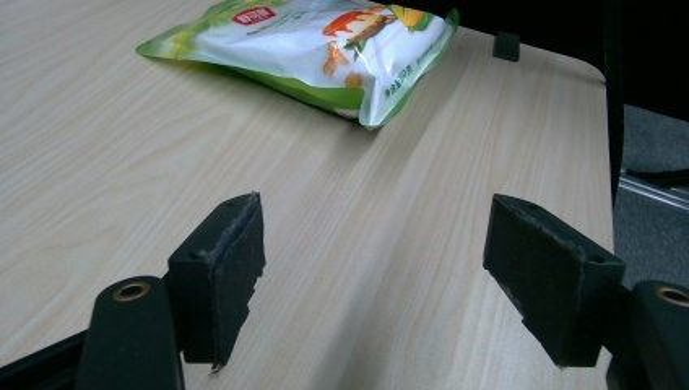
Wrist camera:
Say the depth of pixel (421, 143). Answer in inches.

8.8 in

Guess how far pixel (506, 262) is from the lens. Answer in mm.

92 mm

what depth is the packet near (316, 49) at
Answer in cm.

20.9 cm

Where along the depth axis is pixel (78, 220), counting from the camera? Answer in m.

0.172 m

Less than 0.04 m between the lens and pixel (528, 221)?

nope

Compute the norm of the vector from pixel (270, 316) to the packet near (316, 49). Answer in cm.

15.1 cm

